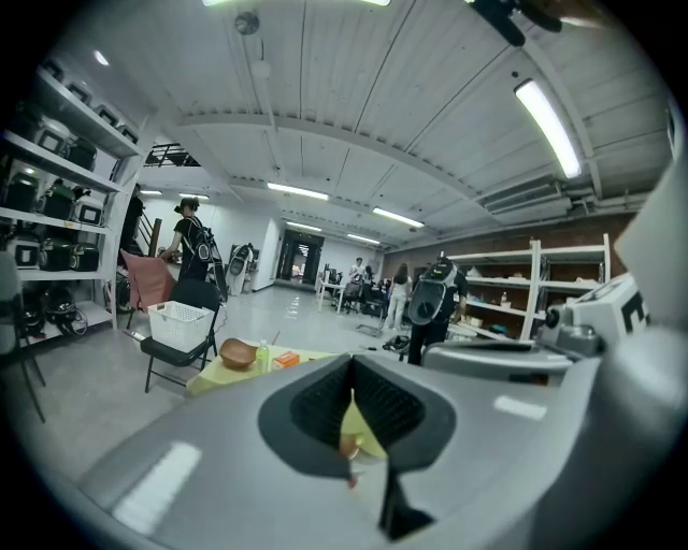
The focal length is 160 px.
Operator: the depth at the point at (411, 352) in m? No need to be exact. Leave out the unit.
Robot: 1.7
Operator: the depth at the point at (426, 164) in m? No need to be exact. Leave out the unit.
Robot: 1.9
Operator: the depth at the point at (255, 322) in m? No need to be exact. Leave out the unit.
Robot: 2.4
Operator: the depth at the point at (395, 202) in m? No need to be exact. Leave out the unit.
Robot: 3.4
